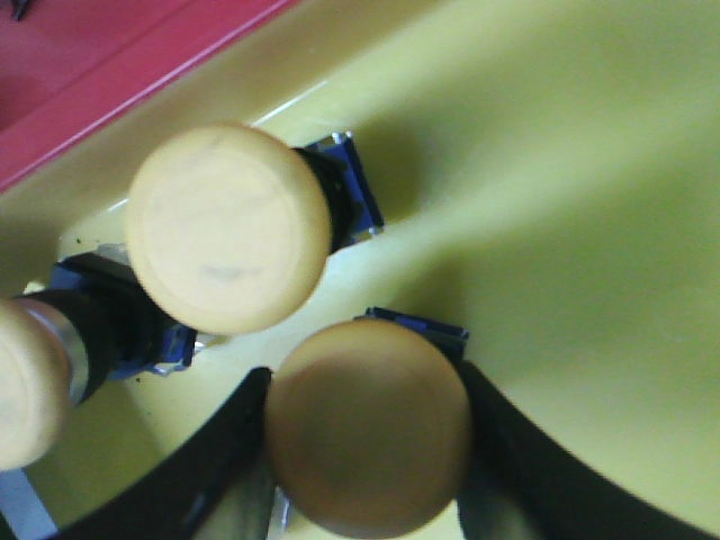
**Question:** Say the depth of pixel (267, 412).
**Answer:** 9.6 cm.

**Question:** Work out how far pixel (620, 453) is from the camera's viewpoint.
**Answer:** 16.7 cm.

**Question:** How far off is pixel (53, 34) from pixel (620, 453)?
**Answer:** 22.2 cm.

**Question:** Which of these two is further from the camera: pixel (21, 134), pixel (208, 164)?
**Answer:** Pixel (21, 134).

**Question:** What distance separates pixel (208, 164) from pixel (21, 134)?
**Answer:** 9.4 cm.

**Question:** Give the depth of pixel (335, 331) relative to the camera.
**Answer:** 10.2 cm.

